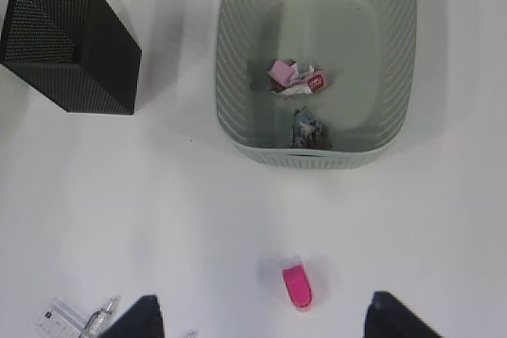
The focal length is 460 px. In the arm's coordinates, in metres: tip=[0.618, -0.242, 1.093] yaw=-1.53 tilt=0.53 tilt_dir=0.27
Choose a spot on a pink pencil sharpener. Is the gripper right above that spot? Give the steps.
Pink pencil sharpener: at (298, 287)
Spot straight below the gripper: (297, 268)
Offset right in the picture ≈ 0.001 m
Offset up in the picture ≈ -0.015 m
Picture right, in the arm's axes = (cos(yaw), sin(yaw)) = (cos(-1.53), sin(-1.53)) = (0.041, -0.999)
Picture up, in the arm's axes = (-sin(yaw), cos(yaw)) = (0.999, 0.041)
Move = offset right × picture right + offset up × picture up = 0.001 × (0.041, -0.999) + (-0.015) × (0.999, 0.041) = (-0.015, -0.002) m
New position = tip + move = (0.618, -0.242) + (-0.015, -0.002) = (0.603, -0.244) m
Length of the move = √((-0.015)² + (-0.002)²) = 0.015 m
Lined up (within 0.02 m)? 0.015 < 0.02, so yes
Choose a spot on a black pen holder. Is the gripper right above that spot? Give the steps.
Black pen holder: at (69, 52)
Spot straight below the gripper: (297, 268)
Offset right in the picture ≈ -0.228 m
Offset up in the picture ≈ 0.216 m
Picture right, in the arm's axes = (cos(yaw), sin(yaw)) = (cos(-1.53), sin(-1.53)) = (0.041, -0.999)
Picture up, in the arm's axes = (-sin(yaw), cos(yaw)) = (0.999, 0.041)
Move = offset right × picture right + offset up × picture up = -0.228 × (0.041, -0.999) + 0.216 × (0.999, 0.041) = (0.206, 0.237) m
New position = tip + move = (0.618, -0.242) + (0.206, 0.237) = (0.824, -0.005) m
Length of the move = √(0.206² + 0.237²) = 0.314 m
Lined up (within 0.02 m)? 0.314 ≥ 0.02, so no
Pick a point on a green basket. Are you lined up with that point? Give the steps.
Green basket: at (236, 114)
Spot straight below the gripper: (297, 268)
Offset right in the picture ≈ -0.055 m
Offset up in the picture ≈ 0.140 m
Picture right, in the arm's axes = (cos(yaw), sin(yaw)) = (cos(-1.53), sin(-1.53)) = (0.041, -0.999)
Picture up, in the arm's axes = (-sin(yaw), cos(yaw)) = (0.999, 0.041)
Move = offset right × picture right + offset up × picture up = -0.055 × (0.041, -0.999) + 0.140 × (0.999, 0.041) = (0.138, 0.061) m
New position = tip + move = (0.618, -0.242) + (0.138, 0.061) = (0.756, -0.181) m
Length of the move = √(0.138² + 0.061²) = 0.151 m
Lined up (within 0.02 m)? 0.151 ≥ 0.02, so no
